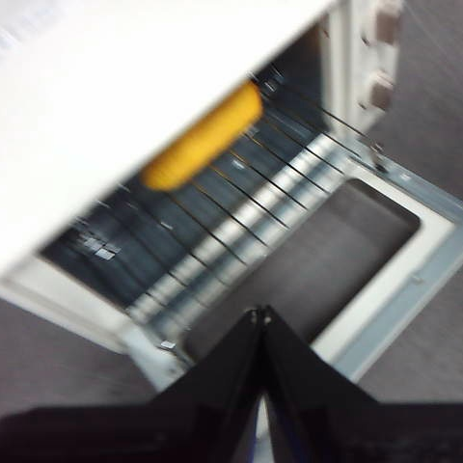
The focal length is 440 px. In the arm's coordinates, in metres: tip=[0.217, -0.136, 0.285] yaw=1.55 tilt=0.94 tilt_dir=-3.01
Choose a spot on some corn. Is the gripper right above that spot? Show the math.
Corn: at (204, 138)
Spot straight below the gripper: (337, 449)
Offset right in the picture ≈ -0.074 m
Offset up in the picture ≈ 0.212 m
Picture right, in the arm's axes = (cos(yaw), sin(yaw)) = (cos(1.55), sin(1.55)) = (0.021, 1.000)
Picture up, in the arm's axes = (-sin(yaw), cos(yaw)) = (-1.000, 0.021)
Move = offset right × picture right + offset up × picture up = -0.074 × (0.021, 1.000) + 0.212 × (-1.000, 0.021) = (-0.214, -0.070) m
Goal = tip + move = (0.217, -0.136) + (-0.214, -0.070) = (0.003, -0.206) m
Distance to move = √((-0.214)² + (-0.070)²) = 0.225 m
Lined up (within 0.02 m)? 0.225 ≥ 0.02, so no
